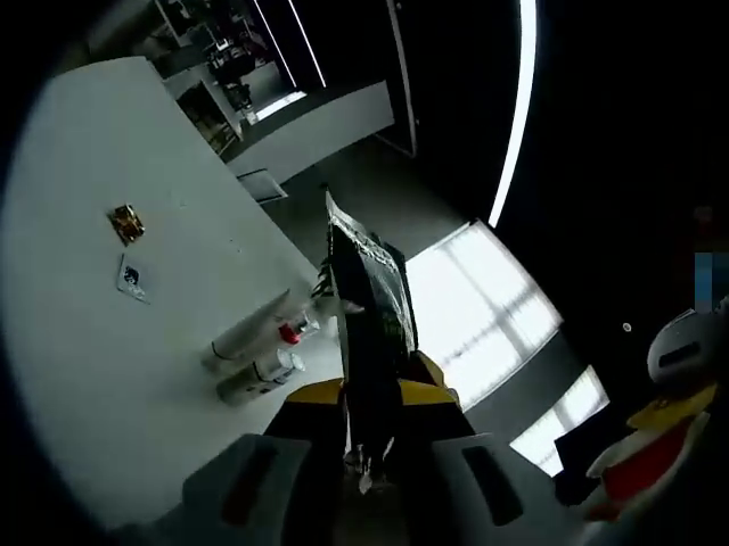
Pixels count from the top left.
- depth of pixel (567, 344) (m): 2.0
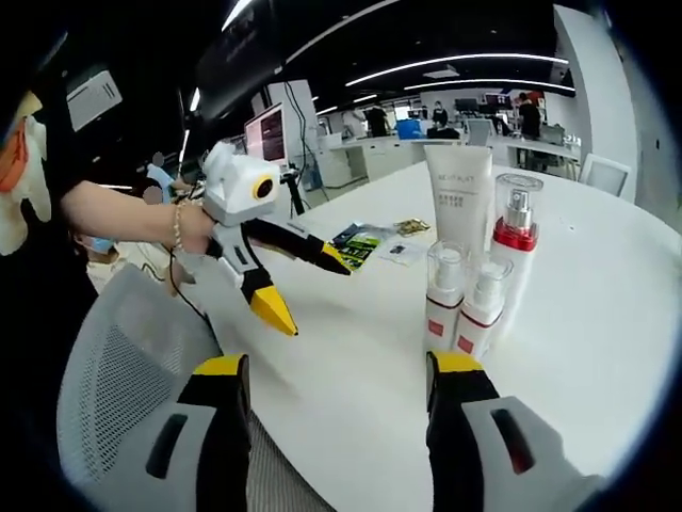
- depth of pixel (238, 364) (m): 0.1
